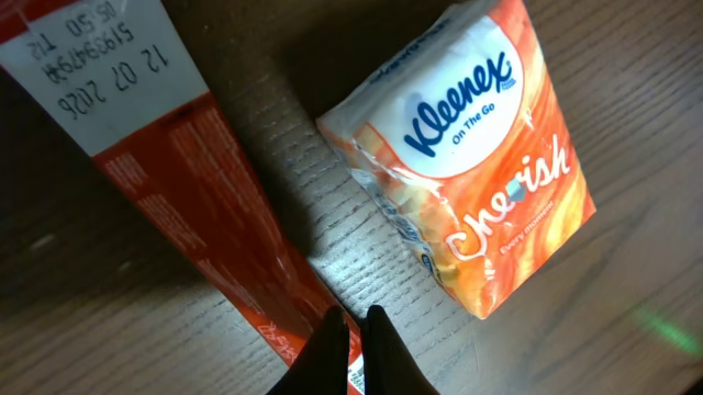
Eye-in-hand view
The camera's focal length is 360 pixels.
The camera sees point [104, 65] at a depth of 2.7in.
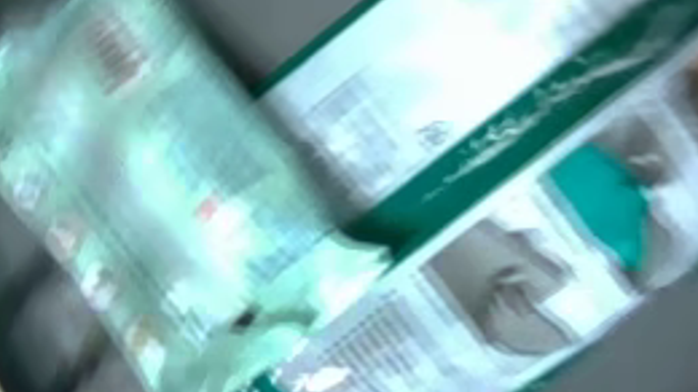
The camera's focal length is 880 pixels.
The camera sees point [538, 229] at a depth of 11.0in.
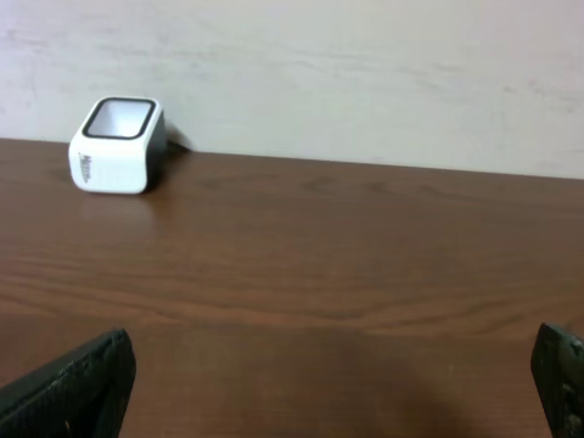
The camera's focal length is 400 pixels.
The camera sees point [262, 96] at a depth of 22.1in.
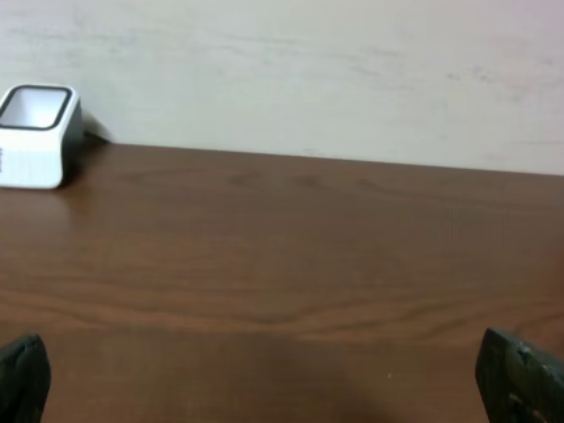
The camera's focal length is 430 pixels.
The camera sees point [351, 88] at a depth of 22.2in.
